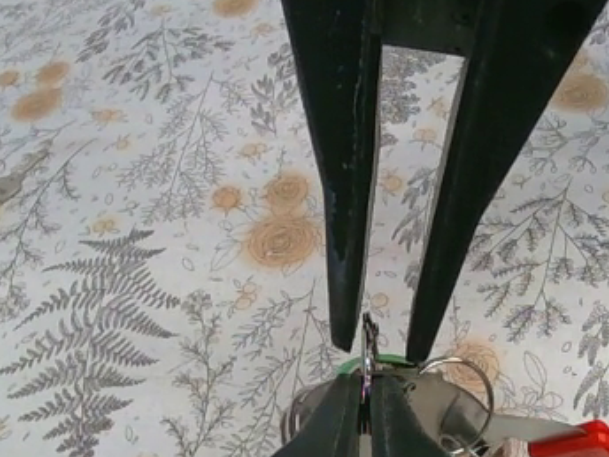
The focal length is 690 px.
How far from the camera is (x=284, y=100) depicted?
50.5 centimetres

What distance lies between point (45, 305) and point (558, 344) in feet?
0.957

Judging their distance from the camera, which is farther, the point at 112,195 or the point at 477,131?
the point at 112,195

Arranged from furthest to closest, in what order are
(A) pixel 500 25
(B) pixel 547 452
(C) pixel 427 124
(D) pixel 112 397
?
(C) pixel 427 124, (D) pixel 112 397, (B) pixel 547 452, (A) pixel 500 25

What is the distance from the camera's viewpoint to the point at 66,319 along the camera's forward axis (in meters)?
0.407

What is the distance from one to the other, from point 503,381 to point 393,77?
25.5 cm

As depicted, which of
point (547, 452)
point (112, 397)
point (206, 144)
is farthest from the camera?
point (206, 144)

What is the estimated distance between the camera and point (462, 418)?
148 millimetres

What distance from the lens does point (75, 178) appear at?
19.40 inches

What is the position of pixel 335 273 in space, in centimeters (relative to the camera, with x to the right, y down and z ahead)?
(0.7, 1.0, 14.5)

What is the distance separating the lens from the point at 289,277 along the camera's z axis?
15.47 inches

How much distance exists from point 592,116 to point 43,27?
471mm

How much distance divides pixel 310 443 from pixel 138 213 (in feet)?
1.220

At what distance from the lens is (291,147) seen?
1.533ft

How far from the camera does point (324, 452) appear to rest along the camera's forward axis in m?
0.097

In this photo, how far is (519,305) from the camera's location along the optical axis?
13.63 inches

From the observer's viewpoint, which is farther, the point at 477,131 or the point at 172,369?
the point at 172,369

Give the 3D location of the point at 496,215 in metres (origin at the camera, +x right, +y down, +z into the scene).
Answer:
(0.111, -0.008, 0.391)

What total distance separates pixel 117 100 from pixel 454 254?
45.3 cm

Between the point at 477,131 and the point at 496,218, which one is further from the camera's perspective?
the point at 496,218

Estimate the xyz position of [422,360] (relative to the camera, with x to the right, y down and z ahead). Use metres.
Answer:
(0.027, 0.030, 0.152)

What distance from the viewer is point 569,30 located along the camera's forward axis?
0.365ft

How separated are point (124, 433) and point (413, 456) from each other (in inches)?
11.14
